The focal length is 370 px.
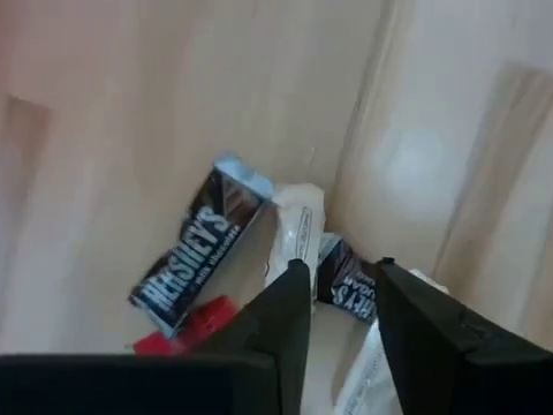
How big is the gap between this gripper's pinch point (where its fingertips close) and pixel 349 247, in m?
0.06

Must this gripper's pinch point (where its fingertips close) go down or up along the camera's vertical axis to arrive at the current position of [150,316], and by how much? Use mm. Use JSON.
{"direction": "down", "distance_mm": 30}

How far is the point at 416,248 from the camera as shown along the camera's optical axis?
17.3cm

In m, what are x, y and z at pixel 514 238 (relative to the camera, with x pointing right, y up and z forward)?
(0.113, -0.014, 0.167)

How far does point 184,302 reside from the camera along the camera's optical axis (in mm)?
174

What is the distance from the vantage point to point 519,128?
165mm

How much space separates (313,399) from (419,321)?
0.13m

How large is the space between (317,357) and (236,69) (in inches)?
5.67

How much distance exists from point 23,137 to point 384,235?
7.27 inches

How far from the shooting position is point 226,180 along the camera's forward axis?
7.02 inches

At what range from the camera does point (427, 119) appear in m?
0.17

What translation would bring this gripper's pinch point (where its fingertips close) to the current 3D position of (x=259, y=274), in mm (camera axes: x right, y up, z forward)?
(-28, -12, 74)

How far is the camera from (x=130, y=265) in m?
0.19

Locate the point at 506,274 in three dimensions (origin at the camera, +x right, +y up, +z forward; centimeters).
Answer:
(11.0, -3.2, 16.8)

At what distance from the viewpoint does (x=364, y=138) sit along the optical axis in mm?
175

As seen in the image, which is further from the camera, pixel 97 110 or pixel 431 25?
pixel 97 110

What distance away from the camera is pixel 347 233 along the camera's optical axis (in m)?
0.18

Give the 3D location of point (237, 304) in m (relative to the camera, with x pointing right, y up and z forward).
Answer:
(-0.018, -0.047, 0.183)

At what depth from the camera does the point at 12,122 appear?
19.7 centimetres

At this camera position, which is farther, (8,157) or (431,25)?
(8,157)

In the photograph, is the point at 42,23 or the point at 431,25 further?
the point at 42,23

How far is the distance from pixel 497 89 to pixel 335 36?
3.14 inches

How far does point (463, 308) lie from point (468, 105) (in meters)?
0.13

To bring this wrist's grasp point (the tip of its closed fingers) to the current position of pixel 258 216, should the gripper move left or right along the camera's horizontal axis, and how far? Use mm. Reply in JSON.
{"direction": "left", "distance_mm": 28}

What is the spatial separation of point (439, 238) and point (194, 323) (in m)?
0.12
